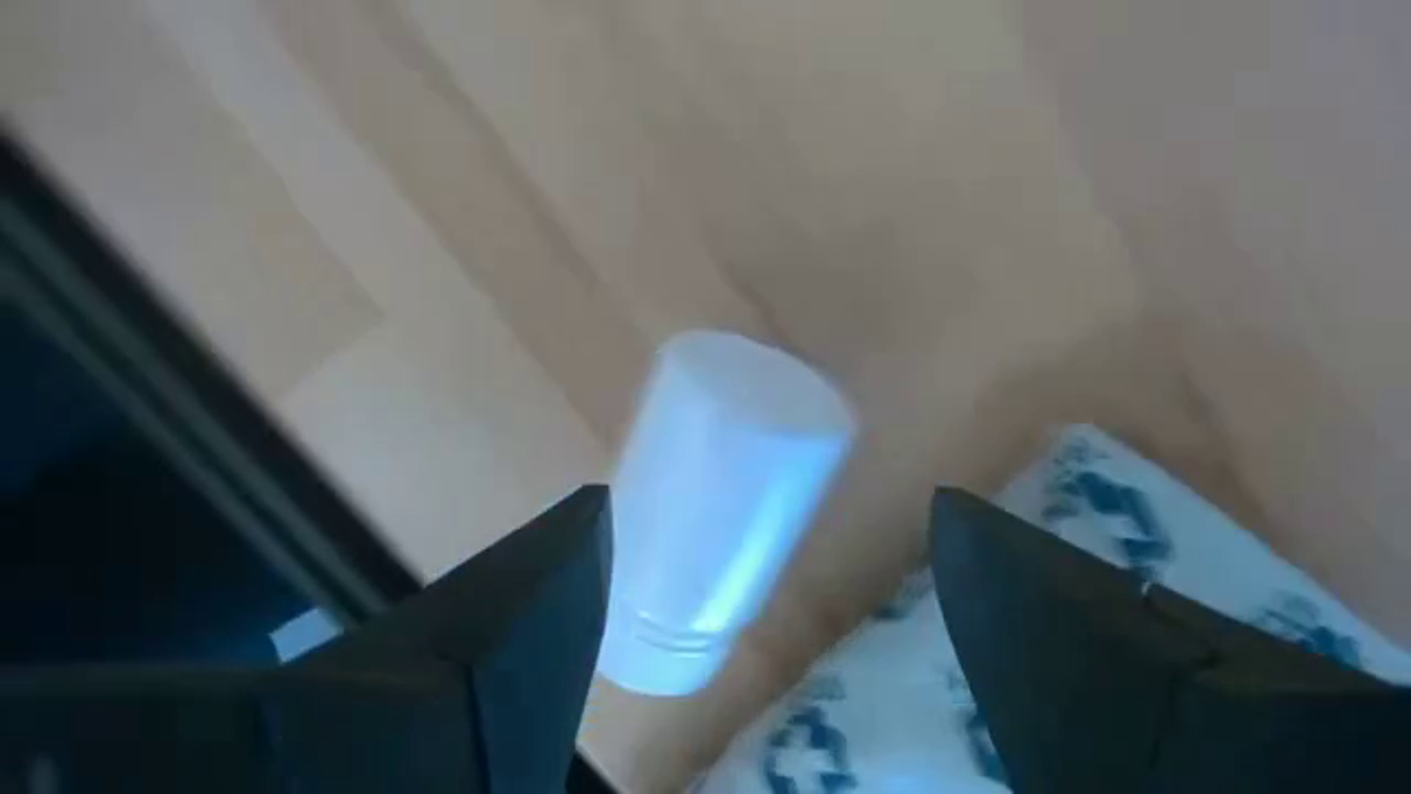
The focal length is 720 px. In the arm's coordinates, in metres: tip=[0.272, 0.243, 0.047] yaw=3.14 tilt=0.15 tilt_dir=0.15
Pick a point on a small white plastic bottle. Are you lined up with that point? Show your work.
Small white plastic bottle: at (717, 508)
Going straight down, the gripper lands at: (779, 464)
Error right in the picture ~ -0.011 m
Error up in the picture ~ -0.009 m
Picture right, in the arm's axes = (cos(yaw), sin(yaw)) = (cos(3.14), sin(3.14)) = (-1.000, 0.002)
Picture up, in the arm's axes = (-sin(yaw), cos(yaw)) = (-0.002, -1.000)
Move = error right * picture right + error up * picture up = -0.011 * (-1.000, 0.002) + (-0.009) * (-0.002, -1.000) = (0.011, 0.009) m
Goal = tip + move = (0.272, 0.243) + (0.011, 0.009) = (0.283, 0.252) m
Distance to move = sqrt(0.011**2 + 0.009**2) = 0.014 m
Lined up (within 0.02 m)? 0.014 < 0.02, so yes
